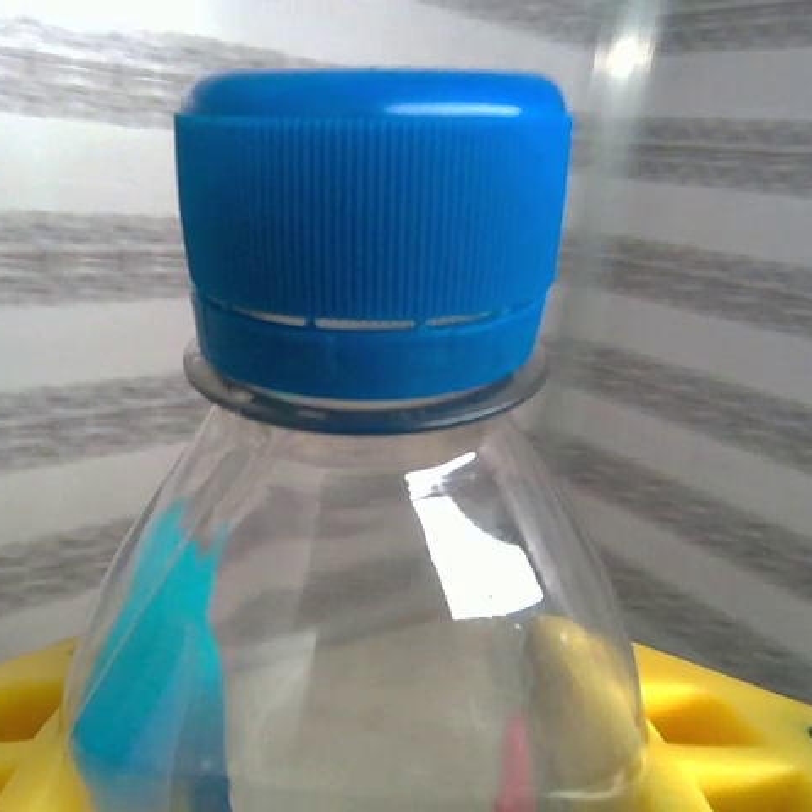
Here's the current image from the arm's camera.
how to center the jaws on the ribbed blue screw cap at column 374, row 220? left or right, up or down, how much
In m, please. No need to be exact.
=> Move 0.00 metres right and 0.06 metres up.
